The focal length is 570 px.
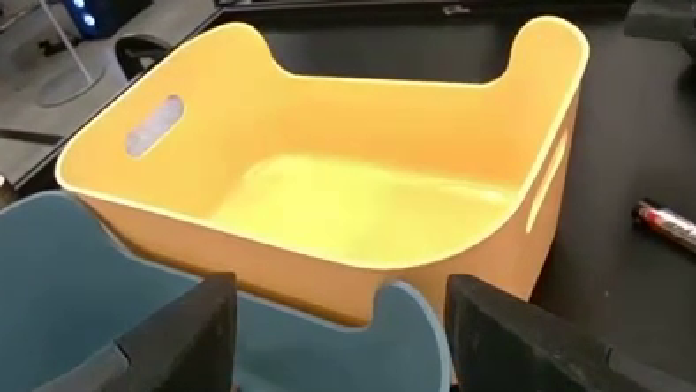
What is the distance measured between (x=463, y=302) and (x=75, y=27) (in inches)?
185.29

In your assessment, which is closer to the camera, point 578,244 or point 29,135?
point 578,244

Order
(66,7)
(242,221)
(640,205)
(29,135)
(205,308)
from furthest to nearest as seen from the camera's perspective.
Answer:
1. (66,7)
2. (29,135)
3. (242,221)
4. (640,205)
5. (205,308)

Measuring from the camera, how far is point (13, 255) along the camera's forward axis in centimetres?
30.4

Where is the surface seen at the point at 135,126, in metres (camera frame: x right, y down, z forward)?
(-0.149, -0.049, 0.387)

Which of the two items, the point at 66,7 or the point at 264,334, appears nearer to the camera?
the point at 264,334

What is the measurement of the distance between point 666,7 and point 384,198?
19.9cm

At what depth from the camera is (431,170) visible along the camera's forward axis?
1.348 ft

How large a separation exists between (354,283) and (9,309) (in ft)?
0.713

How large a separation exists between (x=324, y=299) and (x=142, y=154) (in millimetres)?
217

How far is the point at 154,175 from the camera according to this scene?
40.0 centimetres

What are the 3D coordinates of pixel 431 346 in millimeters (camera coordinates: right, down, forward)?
(28, 52, 200)

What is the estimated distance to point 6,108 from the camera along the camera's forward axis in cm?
334.5

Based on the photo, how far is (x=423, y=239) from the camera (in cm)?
37.3

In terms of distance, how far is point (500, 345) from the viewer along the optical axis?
85mm

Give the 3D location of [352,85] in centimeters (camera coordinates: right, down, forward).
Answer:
(0.2, -7.7, 40.3)

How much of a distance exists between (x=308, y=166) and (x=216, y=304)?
37.5cm

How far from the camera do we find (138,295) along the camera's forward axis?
0.326 metres

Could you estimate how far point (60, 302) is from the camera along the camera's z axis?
1.072 ft

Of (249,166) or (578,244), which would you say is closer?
(578,244)

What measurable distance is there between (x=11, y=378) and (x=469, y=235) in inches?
11.28

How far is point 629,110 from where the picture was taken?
0.428m

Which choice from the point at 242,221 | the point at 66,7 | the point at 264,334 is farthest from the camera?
the point at 66,7
